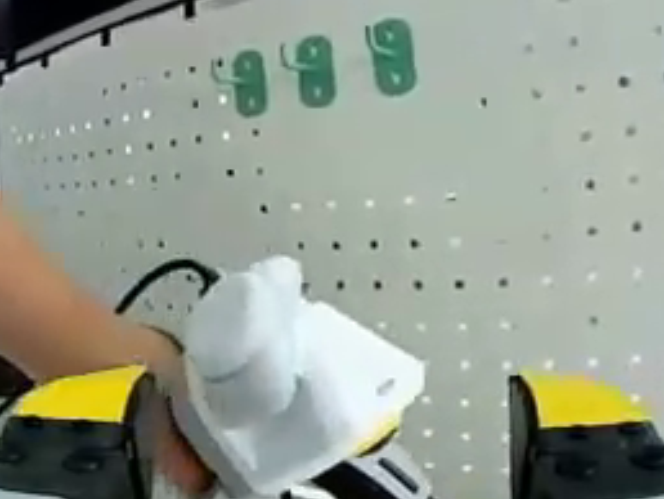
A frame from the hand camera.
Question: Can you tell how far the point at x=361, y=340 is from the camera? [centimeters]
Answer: 19.1 cm

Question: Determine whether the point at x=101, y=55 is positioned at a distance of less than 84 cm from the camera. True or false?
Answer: True

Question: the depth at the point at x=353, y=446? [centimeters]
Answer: 16.8 cm

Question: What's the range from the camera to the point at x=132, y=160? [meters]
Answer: 0.415 m

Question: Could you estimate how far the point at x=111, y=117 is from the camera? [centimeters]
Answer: 41.9 cm

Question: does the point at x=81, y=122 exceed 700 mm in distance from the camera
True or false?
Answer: False

